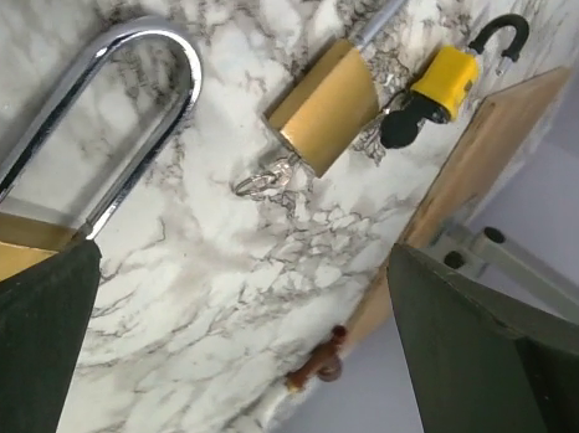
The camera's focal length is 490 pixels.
In terms of distance from the camera, by what margin does point x=133, y=431 exceed point x=122, y=44?
1. 14 inches 2. 6 inches 3. 21 inches 4. 9 inches

4

In terms of distance from the camera, by what margin does point x=464, y=181 exceed point x=231, y=147?
1. 13 inches 2. 35 inches 3. 22 inches 4. 56 inches

1

In terms of distance from the camera, by what margin does point x=387, y=37 exceed point x=506, y=431?
1. 3 inches 2. 7 inches

2

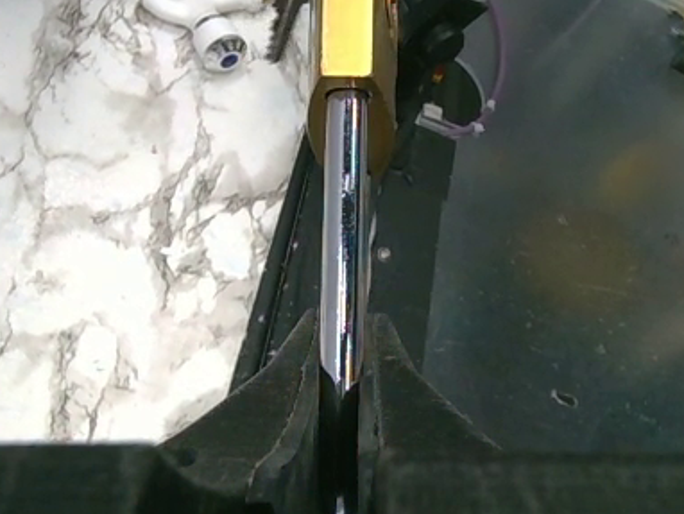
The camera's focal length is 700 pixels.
In terms of distance from the camera, by what margin does point x=652, y=416 exceed point x=58, y=171?
1. 4 inches 2. 9 inches 3. 2 inches 4. 1 inch

1

In terms of distance from the camera, by what margin does point x=504, y=156 exceed point x=328, y=74?
1. 6 inches 2. 12 inches 3. 22 inches

3

